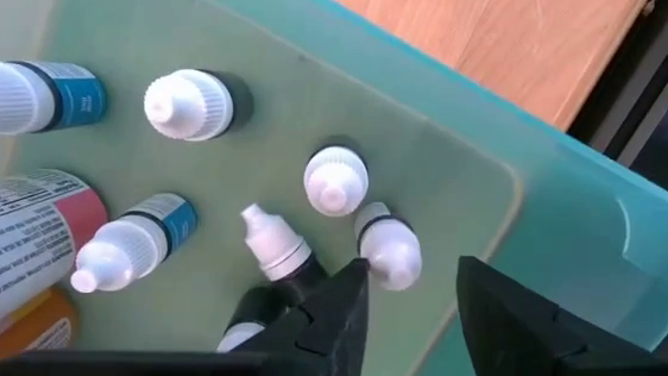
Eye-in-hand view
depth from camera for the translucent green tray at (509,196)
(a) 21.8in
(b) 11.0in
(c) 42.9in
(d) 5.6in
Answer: (d)
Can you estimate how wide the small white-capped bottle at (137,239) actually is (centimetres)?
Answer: 1.7cm.
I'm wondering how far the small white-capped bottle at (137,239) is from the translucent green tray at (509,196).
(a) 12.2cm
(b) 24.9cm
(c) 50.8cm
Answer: (a)
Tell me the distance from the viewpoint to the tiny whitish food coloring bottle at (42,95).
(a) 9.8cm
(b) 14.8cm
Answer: (a)
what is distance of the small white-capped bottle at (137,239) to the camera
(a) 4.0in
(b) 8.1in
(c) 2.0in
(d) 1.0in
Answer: (a)
